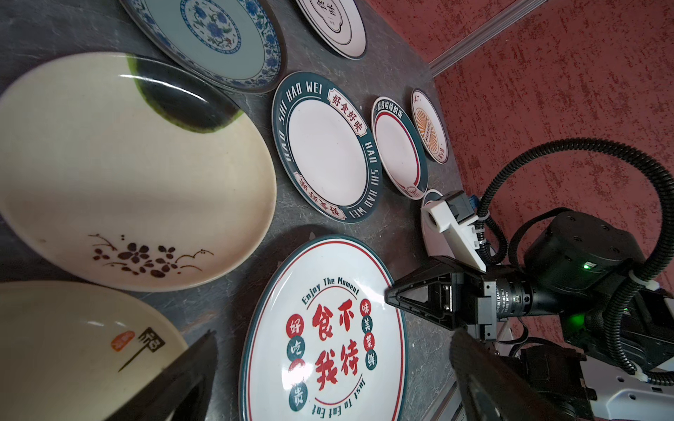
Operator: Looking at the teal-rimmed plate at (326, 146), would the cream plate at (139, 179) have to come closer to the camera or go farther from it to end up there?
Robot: Farther
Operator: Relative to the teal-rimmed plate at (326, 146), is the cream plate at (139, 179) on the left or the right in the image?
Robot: Left
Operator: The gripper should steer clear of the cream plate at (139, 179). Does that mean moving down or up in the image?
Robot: Down
